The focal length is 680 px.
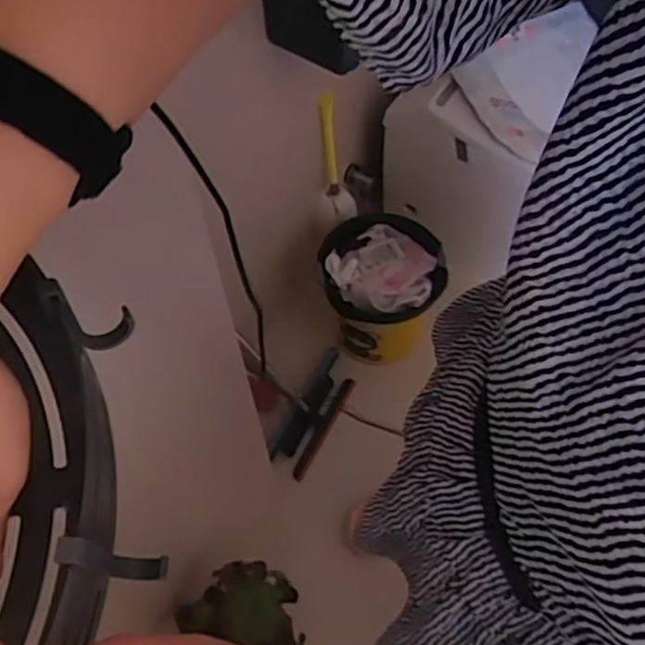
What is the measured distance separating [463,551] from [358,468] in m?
1.115

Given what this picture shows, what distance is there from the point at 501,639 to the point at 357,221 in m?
1.155

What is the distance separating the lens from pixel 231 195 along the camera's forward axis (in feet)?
4.963

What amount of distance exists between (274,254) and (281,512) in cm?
58.5

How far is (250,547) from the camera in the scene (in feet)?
4.707

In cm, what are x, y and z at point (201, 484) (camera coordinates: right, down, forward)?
(-24.7, 33.1, 138.5)

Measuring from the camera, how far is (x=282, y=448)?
1.539 metres

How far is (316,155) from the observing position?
157.1 centimetres

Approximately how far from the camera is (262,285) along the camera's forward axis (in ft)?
5.245

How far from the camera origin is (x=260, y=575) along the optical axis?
3.585ft

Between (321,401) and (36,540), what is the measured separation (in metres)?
1.286

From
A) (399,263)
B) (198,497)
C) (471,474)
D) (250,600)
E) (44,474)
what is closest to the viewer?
(44,474)

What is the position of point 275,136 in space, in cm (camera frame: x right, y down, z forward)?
(-10.3, -41.0, 149.2)

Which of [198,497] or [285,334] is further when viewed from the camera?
[285,334]

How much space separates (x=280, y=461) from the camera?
152.7 centimetres

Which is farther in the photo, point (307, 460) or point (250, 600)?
point (307, 460)

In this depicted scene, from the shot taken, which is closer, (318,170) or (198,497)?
(198,497)

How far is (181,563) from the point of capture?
53.17 inches

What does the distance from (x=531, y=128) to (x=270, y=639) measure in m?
1.068

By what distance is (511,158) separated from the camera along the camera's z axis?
4.413ft

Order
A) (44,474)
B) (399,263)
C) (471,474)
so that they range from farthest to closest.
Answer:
(399,263) → (471,474) → (44,474)

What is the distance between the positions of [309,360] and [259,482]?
0.327m

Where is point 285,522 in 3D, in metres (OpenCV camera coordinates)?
(-0.080, 0.438, 1.486)
